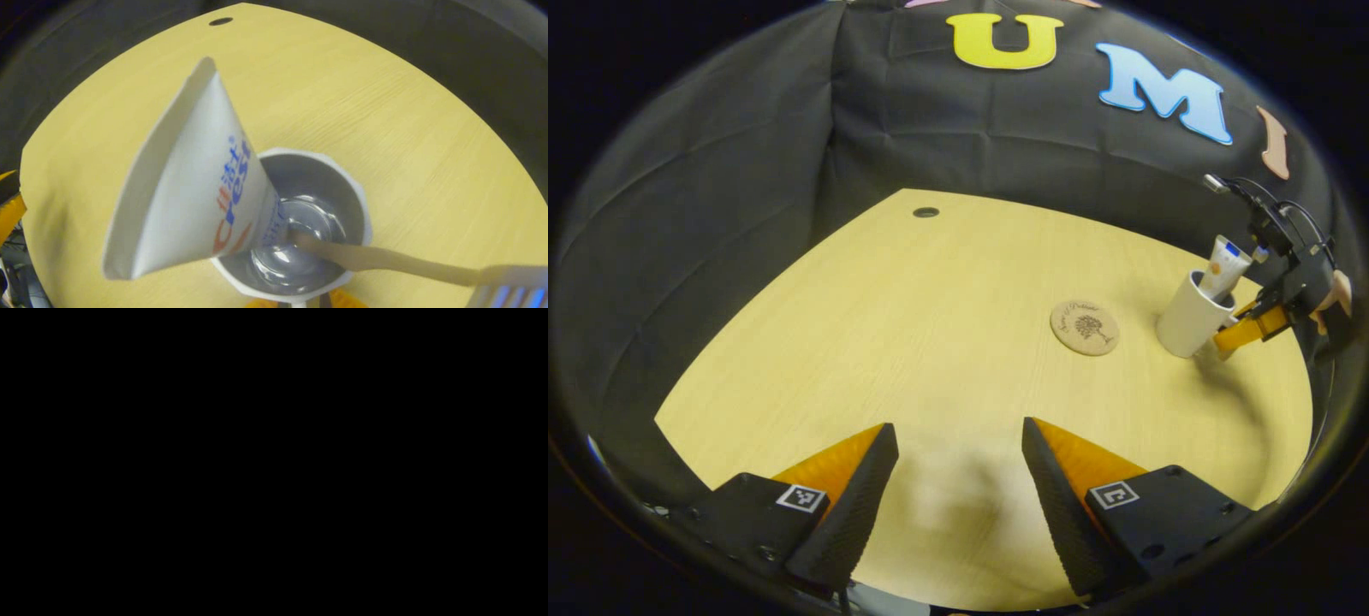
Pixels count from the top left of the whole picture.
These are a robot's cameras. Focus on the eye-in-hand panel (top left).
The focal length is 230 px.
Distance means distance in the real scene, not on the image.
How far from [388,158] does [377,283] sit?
0.152 m

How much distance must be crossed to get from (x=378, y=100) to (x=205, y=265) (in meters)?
0.307

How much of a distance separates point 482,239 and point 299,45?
42.4 cm

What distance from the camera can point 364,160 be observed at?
0.768ft

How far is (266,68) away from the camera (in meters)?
0.320

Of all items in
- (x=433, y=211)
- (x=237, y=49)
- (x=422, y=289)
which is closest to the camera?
(x=422, y=289)

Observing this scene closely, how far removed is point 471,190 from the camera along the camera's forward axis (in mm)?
211

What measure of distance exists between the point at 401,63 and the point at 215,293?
47.0 cm

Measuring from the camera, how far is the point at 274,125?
263 millimetres

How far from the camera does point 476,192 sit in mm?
210

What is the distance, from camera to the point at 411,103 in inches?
11.12

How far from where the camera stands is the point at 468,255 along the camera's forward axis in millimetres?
169

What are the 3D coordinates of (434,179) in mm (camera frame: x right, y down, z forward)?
(186, 20, 220)

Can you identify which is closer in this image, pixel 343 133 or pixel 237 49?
pixel 343 133

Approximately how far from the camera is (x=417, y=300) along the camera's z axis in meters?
0.148

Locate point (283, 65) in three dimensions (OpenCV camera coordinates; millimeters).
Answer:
(11, -153, 323)

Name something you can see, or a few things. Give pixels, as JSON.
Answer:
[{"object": "cup", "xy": [340, 184]}, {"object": "toothpaste", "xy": [191, 205]}]

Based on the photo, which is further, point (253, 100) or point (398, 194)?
point (253, 100)
